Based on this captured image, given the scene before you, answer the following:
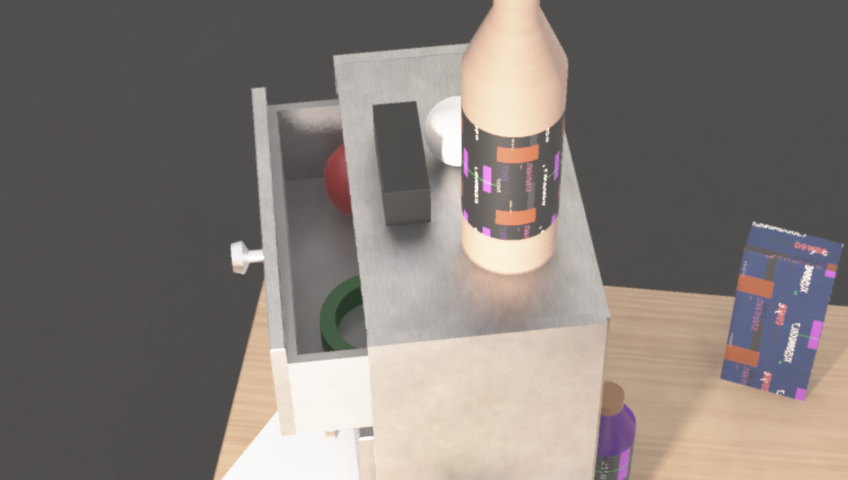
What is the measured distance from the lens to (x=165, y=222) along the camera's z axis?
9.327 feet

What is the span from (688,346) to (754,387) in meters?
0.083

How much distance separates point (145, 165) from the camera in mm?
2934

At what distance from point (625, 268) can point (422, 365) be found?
4.912 ft

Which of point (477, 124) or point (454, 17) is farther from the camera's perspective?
point (454, 17)

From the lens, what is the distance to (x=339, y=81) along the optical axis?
147.2 centimetres

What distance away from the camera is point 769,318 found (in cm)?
164.5

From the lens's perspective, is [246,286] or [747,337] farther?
[246,286]

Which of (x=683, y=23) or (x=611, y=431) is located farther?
(x=683, y=23)

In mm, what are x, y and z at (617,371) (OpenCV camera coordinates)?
(199, 136, 1747)

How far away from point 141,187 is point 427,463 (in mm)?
1603

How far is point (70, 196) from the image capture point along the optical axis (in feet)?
9.471

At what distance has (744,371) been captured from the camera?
1.715 metres

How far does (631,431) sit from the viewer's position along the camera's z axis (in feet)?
5.152

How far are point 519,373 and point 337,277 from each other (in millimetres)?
234

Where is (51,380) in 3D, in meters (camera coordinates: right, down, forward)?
(-0.576, 0.217, 2.623)

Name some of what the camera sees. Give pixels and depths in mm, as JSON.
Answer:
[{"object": "box", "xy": [779, 310], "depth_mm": 1632}]

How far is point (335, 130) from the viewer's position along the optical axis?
1524 mm
